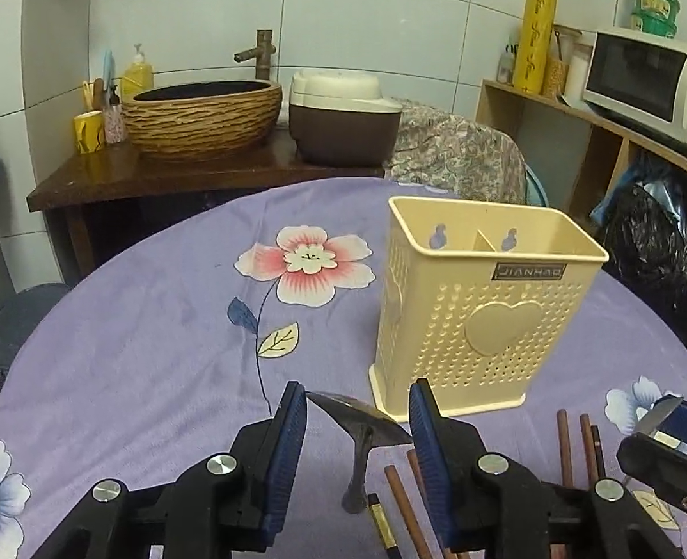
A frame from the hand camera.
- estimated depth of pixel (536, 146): 121.1 centimeters
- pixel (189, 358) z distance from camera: 31.5 centimeters
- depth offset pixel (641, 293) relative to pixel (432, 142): -19.0 centimeters
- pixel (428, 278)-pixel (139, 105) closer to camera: pixel (428, 278)
